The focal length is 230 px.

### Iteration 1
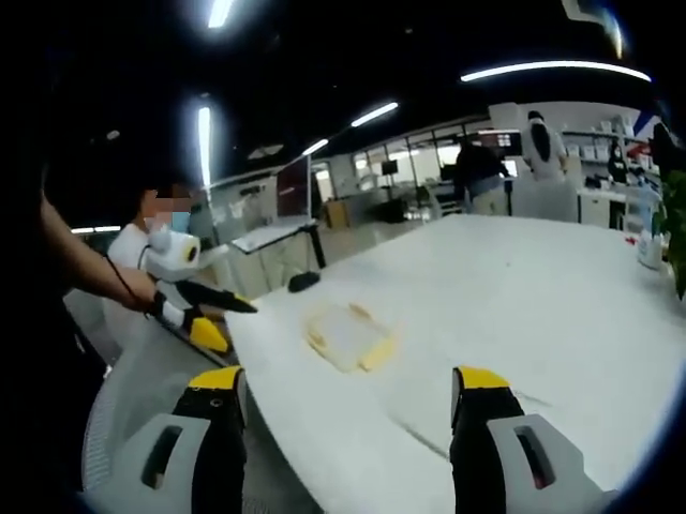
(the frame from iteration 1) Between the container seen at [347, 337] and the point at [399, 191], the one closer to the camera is the container seen at [347, 337].

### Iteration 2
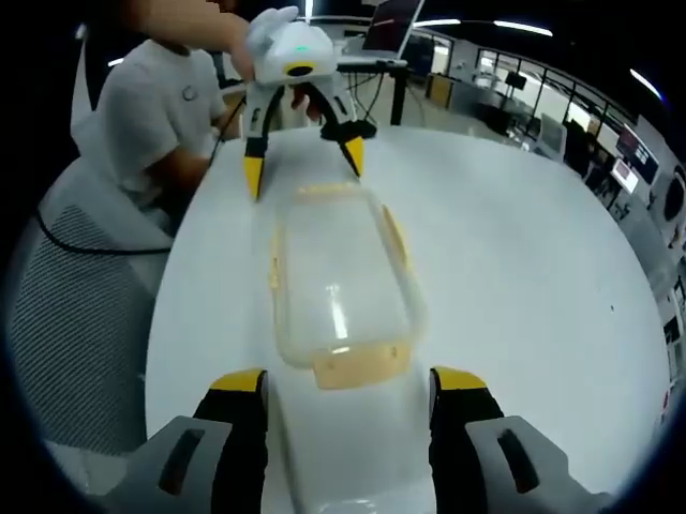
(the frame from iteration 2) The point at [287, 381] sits one hundred thirty-four millimetres from the camera.
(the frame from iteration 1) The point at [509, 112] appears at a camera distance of three thousand sixty-four millimetres.
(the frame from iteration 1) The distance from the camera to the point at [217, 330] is two hundred twenty-eight millimetres.
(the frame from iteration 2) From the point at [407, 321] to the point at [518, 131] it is five thousand three hundred thirty millimetres.
